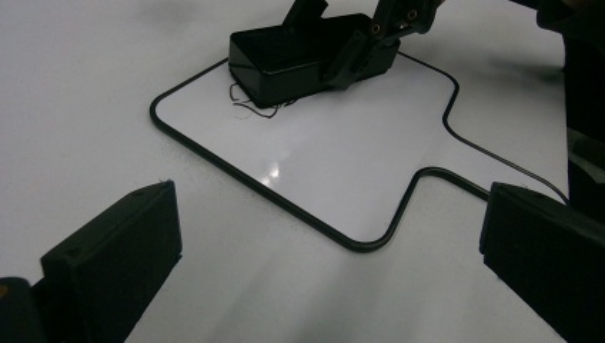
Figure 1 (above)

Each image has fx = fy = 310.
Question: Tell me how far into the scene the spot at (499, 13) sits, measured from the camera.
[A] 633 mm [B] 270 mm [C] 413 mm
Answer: C

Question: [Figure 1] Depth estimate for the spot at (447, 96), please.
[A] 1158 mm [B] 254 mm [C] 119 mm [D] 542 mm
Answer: B

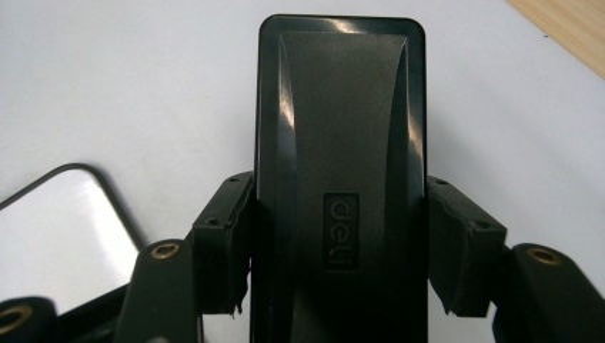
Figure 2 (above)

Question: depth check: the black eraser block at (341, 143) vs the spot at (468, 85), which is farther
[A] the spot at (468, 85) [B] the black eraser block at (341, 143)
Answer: A

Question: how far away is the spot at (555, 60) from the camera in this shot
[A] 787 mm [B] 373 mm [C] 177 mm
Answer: C

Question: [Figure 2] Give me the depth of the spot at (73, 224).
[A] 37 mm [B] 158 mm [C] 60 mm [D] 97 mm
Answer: B

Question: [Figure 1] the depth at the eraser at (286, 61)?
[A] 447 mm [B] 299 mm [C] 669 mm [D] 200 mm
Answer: D

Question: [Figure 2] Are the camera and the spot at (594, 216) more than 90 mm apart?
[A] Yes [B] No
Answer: A

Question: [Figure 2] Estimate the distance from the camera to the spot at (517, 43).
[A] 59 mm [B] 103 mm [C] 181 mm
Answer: C

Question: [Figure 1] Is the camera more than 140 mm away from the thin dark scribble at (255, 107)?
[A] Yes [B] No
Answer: A

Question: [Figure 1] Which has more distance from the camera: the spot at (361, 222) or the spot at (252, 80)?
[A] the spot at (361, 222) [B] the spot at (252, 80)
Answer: B

